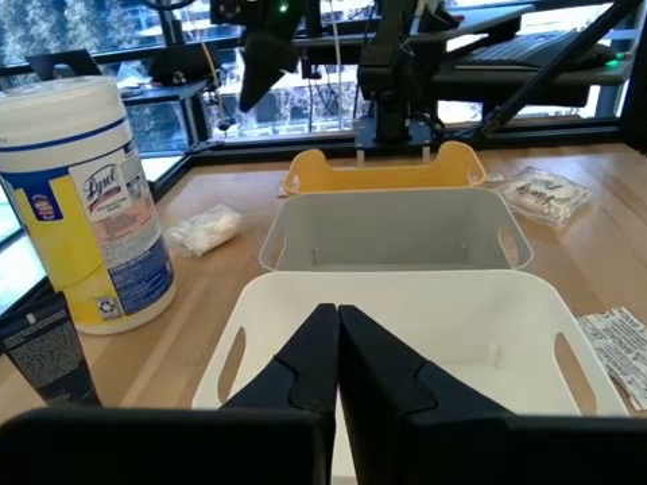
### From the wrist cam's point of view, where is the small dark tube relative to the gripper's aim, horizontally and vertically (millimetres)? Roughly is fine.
About 176 mm to the left and 91 mm down.

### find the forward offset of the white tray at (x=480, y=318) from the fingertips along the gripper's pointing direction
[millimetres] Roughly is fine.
I'd say 159 mm.

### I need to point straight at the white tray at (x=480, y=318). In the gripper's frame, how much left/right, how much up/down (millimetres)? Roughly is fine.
The sideways and vertical offset from the gripper's axis to the white tray at (x=480, y=318) is 113 mm to the right and 88 mm down.

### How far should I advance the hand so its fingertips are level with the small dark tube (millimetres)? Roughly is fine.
Approximately 143 mm.

